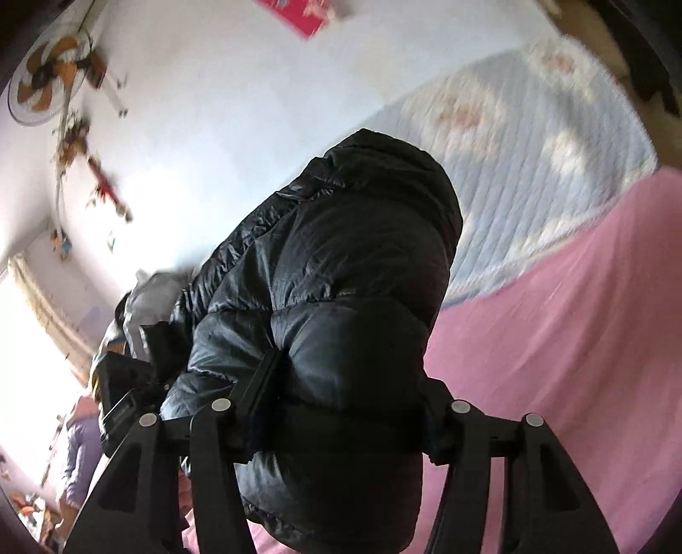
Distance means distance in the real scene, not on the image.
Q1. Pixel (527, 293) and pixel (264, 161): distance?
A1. Looks like 70.8 cm.

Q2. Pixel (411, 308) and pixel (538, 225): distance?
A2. Looks like 46.2 cm.

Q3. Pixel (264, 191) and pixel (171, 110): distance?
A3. Looks like 51.0 cm.

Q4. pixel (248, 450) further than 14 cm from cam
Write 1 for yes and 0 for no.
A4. 0

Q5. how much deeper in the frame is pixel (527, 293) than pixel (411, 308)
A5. Close to 26.2 cm.

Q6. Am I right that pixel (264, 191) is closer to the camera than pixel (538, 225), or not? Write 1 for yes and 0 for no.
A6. 0

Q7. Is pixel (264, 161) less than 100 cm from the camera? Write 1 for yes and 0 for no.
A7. 1

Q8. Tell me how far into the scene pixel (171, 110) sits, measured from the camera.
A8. About 61.9 cm from the camera.

